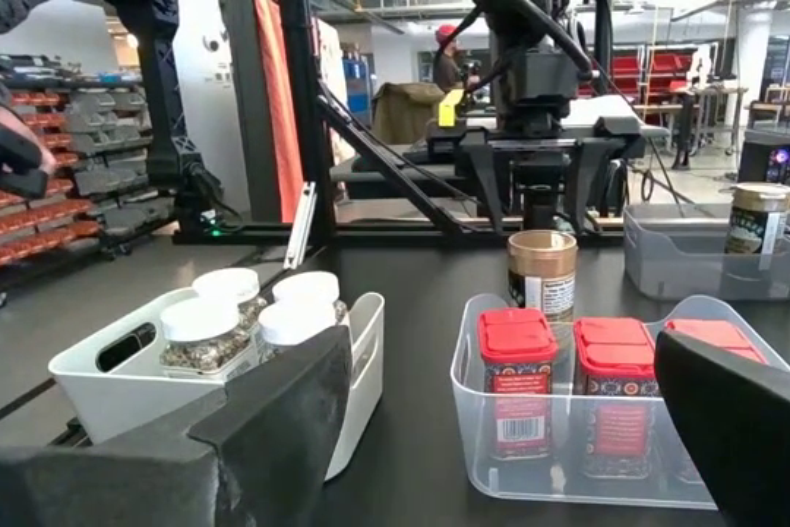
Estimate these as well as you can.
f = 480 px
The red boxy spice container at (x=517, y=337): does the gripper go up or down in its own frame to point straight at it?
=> down
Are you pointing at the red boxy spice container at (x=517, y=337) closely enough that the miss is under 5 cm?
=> no
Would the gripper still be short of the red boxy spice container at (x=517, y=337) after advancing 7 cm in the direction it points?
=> yes
